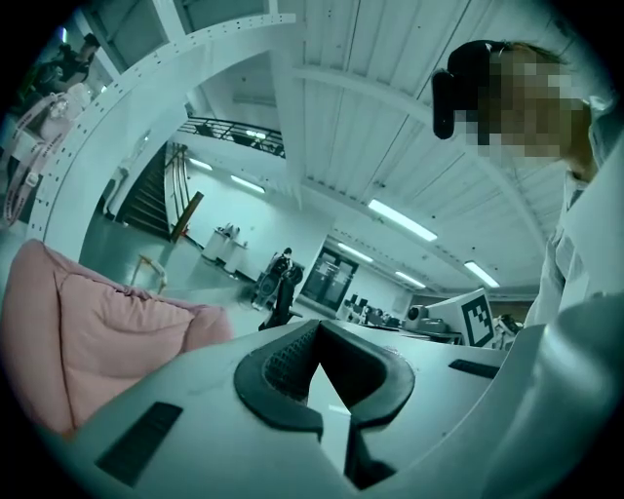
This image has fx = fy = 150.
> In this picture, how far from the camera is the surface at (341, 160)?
Its depth is about 206 cm.
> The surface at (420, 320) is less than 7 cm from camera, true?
no
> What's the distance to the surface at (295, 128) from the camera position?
It's 167 cm away.
